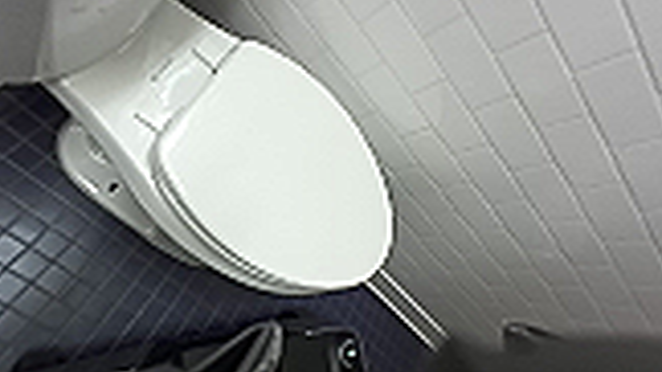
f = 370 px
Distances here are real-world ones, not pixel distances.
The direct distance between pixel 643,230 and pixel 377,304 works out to 84.0 cm.
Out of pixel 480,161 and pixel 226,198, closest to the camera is pixel 226,198.
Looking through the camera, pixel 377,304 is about 130.7 cm away.
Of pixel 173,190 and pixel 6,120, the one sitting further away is pixel 6,120.
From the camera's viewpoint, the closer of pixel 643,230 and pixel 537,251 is pixel 643,230.
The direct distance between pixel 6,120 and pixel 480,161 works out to 96.0 cm.
